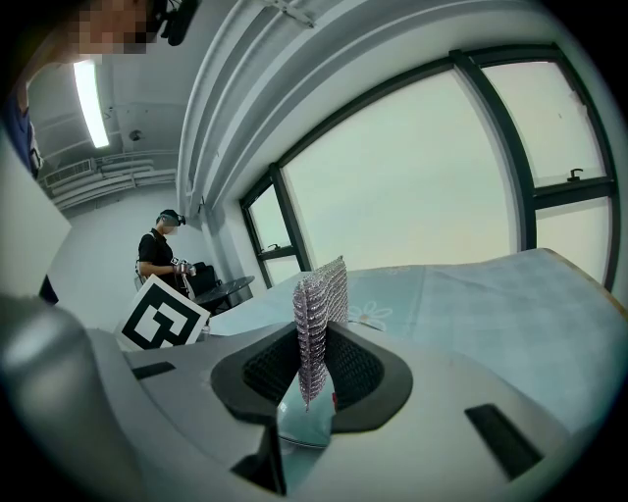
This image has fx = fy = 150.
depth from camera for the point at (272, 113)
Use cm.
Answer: About 84.3 cm
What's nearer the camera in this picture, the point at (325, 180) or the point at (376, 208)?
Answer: The point at (376, 208)
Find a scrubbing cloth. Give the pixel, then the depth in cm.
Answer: (320, 294), 8.5 cm
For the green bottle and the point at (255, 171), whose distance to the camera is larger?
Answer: I don't see any green bottle in this image.
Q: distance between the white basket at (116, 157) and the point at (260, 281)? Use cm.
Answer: I don't see any white basket in this image.
